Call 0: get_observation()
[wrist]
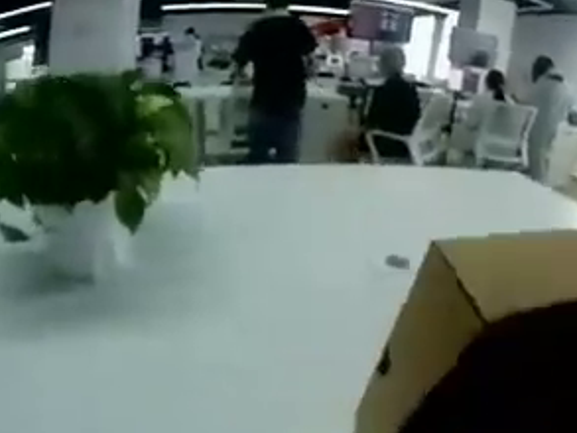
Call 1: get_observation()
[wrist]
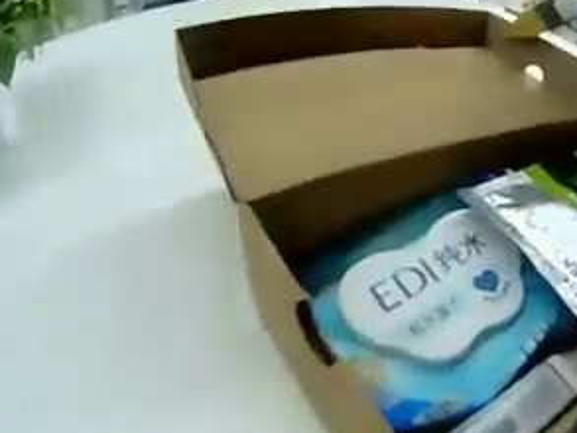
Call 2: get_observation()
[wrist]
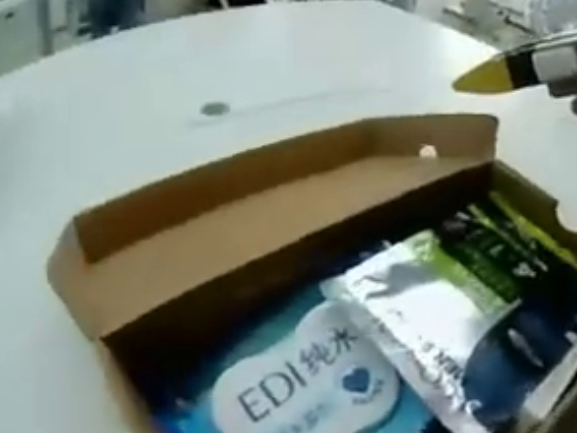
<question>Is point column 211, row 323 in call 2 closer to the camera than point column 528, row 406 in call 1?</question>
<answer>No.</answer>
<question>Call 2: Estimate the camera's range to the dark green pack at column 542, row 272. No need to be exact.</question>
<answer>~0.2 metres.</answer>
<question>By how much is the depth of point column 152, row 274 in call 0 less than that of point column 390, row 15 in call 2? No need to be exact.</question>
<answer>0.4 metres.</answer>
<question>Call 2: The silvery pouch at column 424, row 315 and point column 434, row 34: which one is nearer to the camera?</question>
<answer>The silvery pouch at column 424, row 315.</answer>
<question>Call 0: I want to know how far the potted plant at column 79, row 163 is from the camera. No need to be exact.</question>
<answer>~0.5 metres.</answer>
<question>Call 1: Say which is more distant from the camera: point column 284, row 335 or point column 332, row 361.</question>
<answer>Point column 284, row 335.</answer>
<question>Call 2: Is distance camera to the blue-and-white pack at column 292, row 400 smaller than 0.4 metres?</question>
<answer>Yes.</answer>
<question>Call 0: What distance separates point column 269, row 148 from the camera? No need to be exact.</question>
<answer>~3.0 metres.</answer>
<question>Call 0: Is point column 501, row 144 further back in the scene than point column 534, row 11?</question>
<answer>No.</answer>
